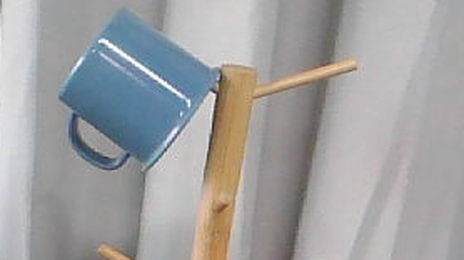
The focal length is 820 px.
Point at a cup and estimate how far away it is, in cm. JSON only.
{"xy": [136, 84], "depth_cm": 44.4}
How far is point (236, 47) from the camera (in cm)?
62.3
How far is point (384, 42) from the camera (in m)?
0.605
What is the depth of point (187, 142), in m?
0.665
